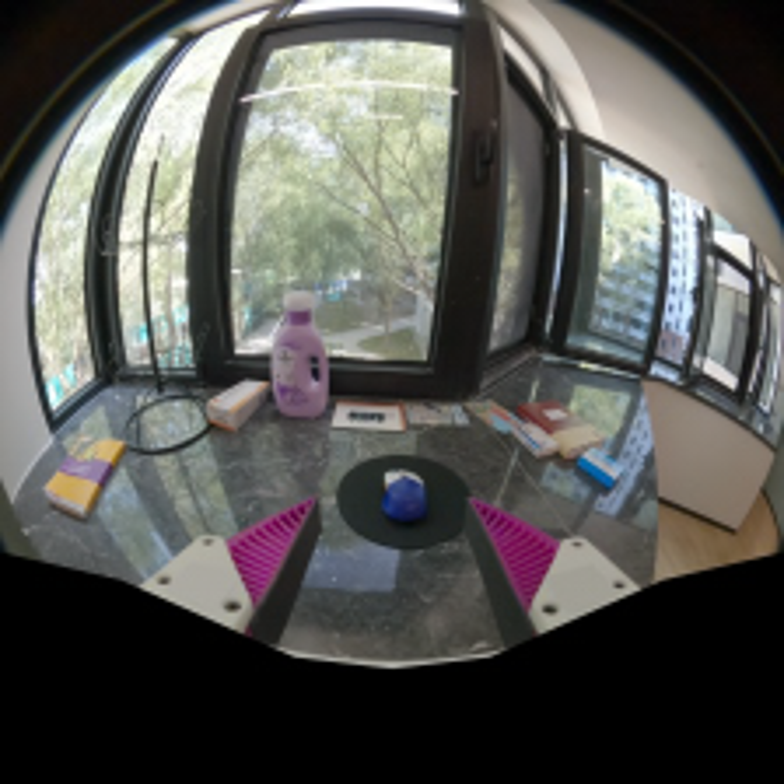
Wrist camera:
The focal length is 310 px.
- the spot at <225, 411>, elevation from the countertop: 0.046 meters.
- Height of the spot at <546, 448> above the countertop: 0.017 meters.
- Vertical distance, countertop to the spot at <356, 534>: 0.000 meters.
